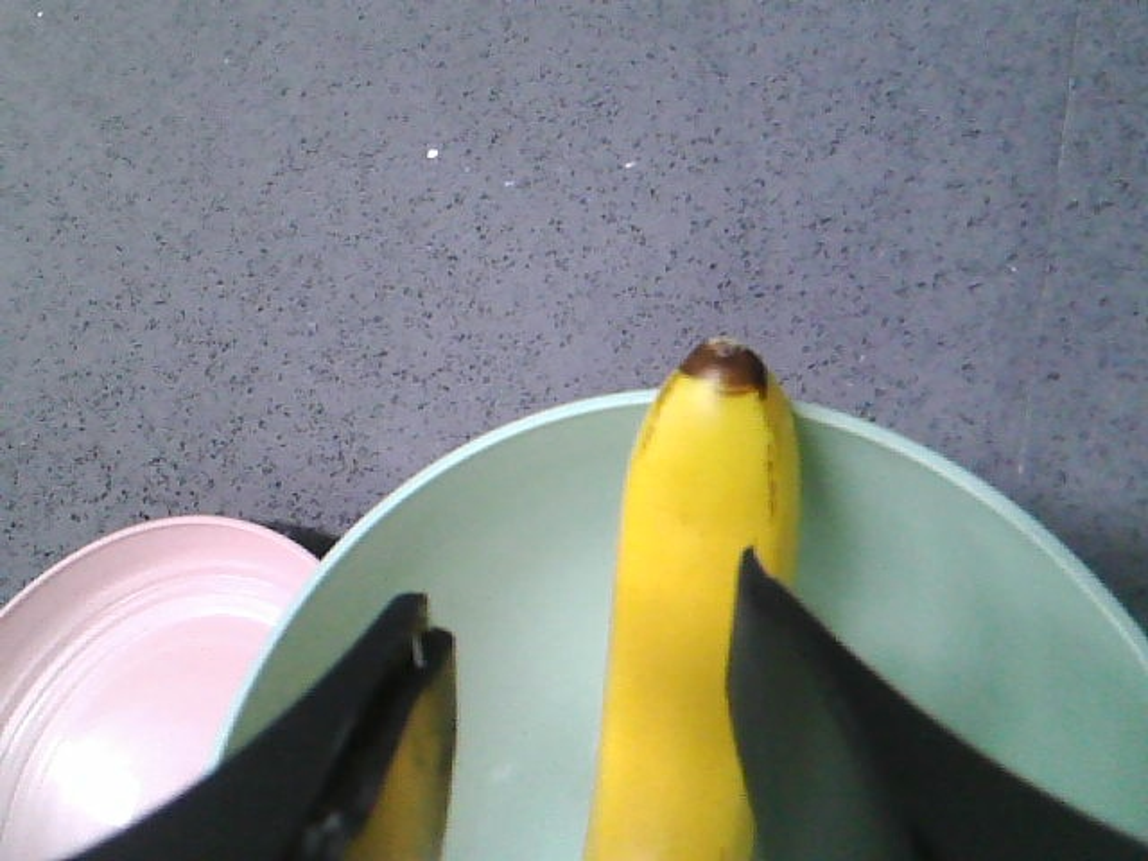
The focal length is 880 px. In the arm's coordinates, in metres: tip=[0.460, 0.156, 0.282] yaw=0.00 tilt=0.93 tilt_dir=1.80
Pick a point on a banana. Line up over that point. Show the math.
Banana: at (702, 576)
Spot straight below the gripper: (768, 802)
Offset right in the picture ≈ 0.005 m (measured in the arm's xy plane; from this camera angle, the point appears left of the landing spot)
Offset up in the picture ≈ 0.030 m
Picture right, in the arm's axes = (cos(yaw), sin(yaw)) = (cos(0.00), sin(0.00)) = (1.000, 0.000)
Picture up, in the arm's axes = (-sin(yaw), cos(yaw)) = (0.000, 1.000)
Move = offset right · picture right + offset up · picture up = 0.005 · (1.000, 0.000) + 0.030 · (0.000, 1.000) = (0.005, 0.030) m
New position = tip + move = (0.460, 0.156) + (0.005, 0.030) = (0.465, 0.186) m
Length of the move = √(0.005² + 0.030²) = 0.030 m
Lined up already (within 0.02 m)? 0.030 ≥ 0.02, so no
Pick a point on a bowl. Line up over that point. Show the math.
Bowl: at (931, 537)
Spot straight below the gripper: (768, 802)
Offset right in the picture ≈ 0.051 m
Offset up in the picture ≈ 0.041 m
Picture right, in the arm's axes = (cos(yaw), sin(yaw)) = (cos(0.00), sin(0.00)) = (1.000, 0.000)
Picture up, in the arm's axes = (-sin(yaw), cos(yaw)) = (0.000, 1.000)
Move = offset right · picture right + offset up · picture up = 0.051 · (1.000, 0.000) + 0.041 · (0.000, 1.000) = (0.051, 0.041) m
New position = tip + move = (0.460, 0.156) + (0.051, 0.041) = (0.511, 0.197) m
Length of the move = √(0.051² + 0.041²) = 0.065 m
Lined up already (within 0.02 m)? 0.065 ≥ 0.02, so no
